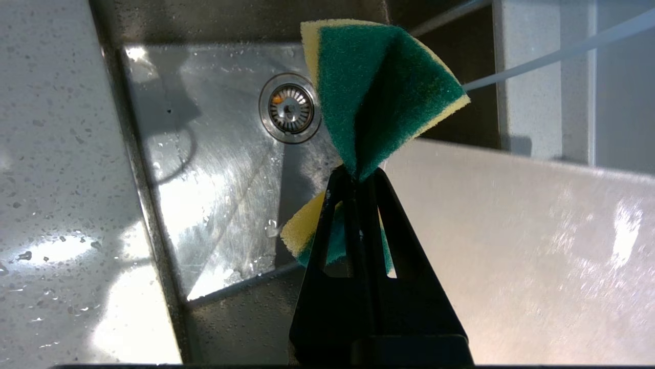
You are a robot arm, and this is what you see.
At what distance from the camera does the drain at 288,108 appear?
21 inches

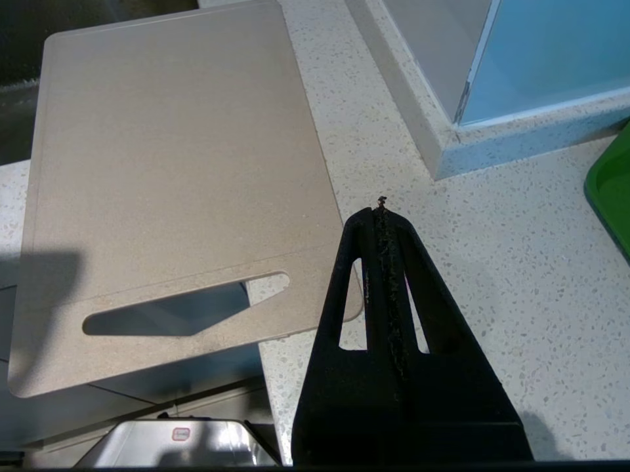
At what distance from the camera does the surface at 271,177 appear?
15 inches

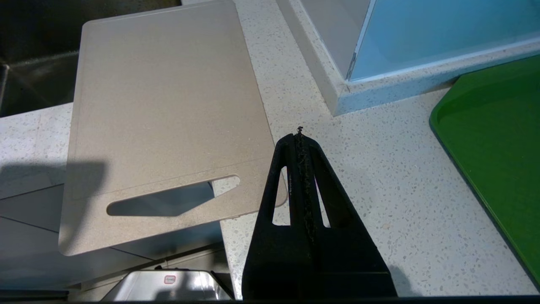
At what distance from the camera does the speckled desk at 379,177 appear?
13 inches

